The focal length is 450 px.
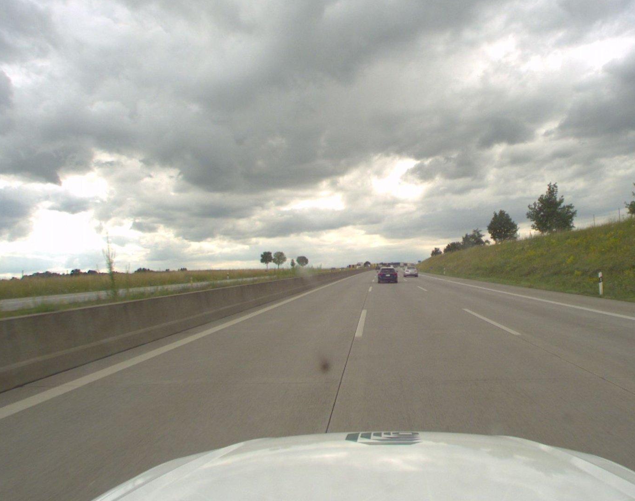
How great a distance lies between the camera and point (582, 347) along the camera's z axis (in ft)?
24.1

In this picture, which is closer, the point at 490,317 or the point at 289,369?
the point at 289,369

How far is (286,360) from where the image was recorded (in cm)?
736

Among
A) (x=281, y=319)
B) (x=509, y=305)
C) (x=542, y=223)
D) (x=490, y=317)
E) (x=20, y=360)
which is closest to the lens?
(x=20, y=360)

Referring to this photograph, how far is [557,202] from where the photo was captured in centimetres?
6239

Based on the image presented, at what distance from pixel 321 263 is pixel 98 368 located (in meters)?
35.1

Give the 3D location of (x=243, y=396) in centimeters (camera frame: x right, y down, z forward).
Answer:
(-81, 168, 534)

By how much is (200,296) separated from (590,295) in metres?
16.6

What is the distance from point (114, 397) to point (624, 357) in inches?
285

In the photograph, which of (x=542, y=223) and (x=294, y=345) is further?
(x=542, y=223)

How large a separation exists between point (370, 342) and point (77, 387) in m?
4.83

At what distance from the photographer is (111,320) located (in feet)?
29.1

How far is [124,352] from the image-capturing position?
8809mm

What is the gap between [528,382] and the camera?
5358mm

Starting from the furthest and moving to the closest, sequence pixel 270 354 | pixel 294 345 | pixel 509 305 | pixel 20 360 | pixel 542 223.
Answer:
pixel 542 223 → pixel 509 305 → pixel 294 345 → pixel 270 354 → pixel 20 360

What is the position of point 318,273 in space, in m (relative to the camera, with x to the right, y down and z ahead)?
(0.38, 2.09, 40.25)

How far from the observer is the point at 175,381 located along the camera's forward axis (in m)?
6.34

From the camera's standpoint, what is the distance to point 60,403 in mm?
5627

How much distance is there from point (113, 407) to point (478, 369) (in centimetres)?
455

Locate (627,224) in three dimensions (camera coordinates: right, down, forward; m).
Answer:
(25.94, -2.14, 34.33)

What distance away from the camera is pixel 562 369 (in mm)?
5895

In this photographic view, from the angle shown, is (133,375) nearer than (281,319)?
Yes

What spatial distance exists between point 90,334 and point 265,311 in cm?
808
